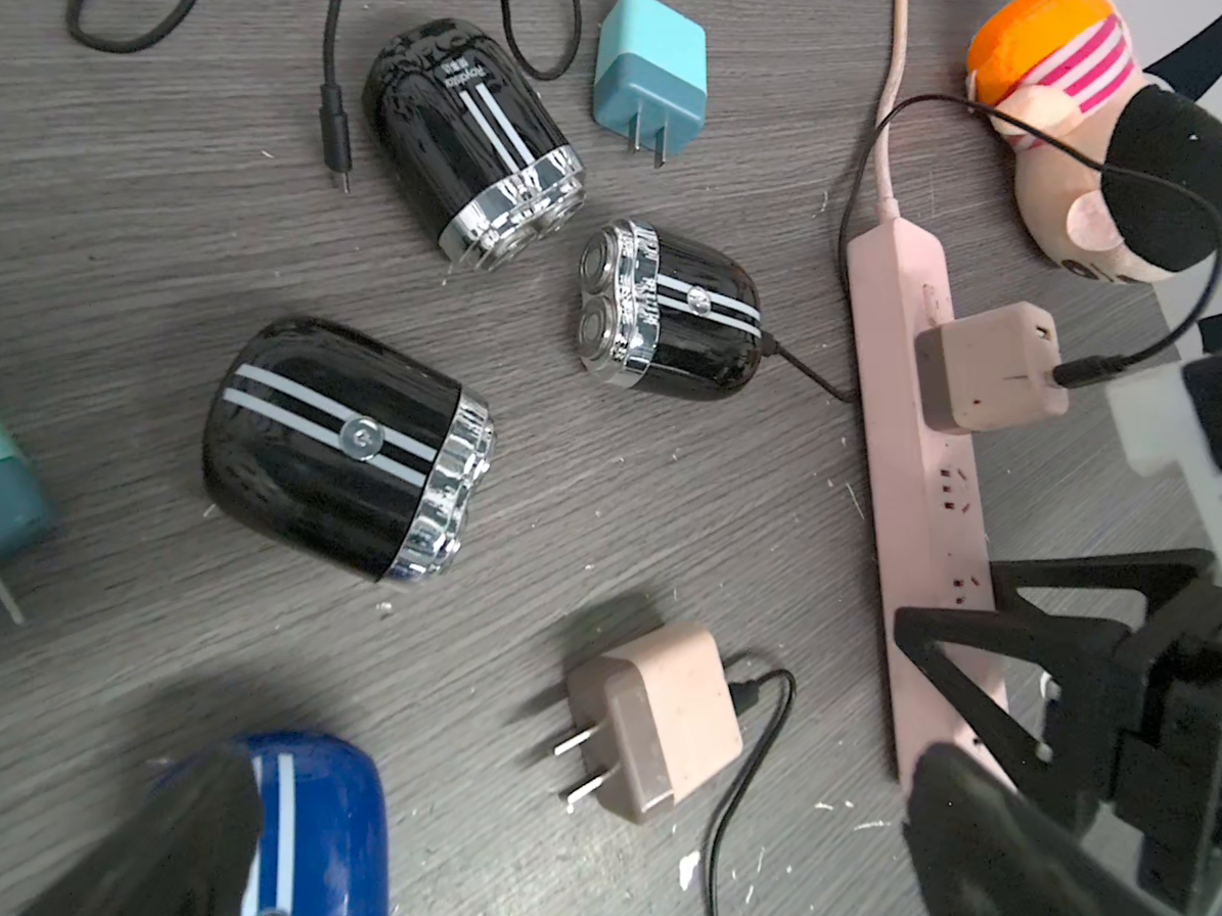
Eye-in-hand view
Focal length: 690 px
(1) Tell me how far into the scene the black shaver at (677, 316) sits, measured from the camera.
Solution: About 22.6 cm from the camera.
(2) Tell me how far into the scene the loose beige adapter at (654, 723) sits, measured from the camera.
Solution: About 19.9 cm from the camera.
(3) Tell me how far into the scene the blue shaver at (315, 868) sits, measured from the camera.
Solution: About 14.6 cm from the camera.
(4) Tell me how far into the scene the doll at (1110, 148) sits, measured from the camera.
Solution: About 37.1 cm from the camera.
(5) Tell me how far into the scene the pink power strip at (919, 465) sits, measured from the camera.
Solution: About 28.8 cm from the camera.
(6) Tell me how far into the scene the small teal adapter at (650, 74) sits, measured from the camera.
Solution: About 26.0 cm from the camera.
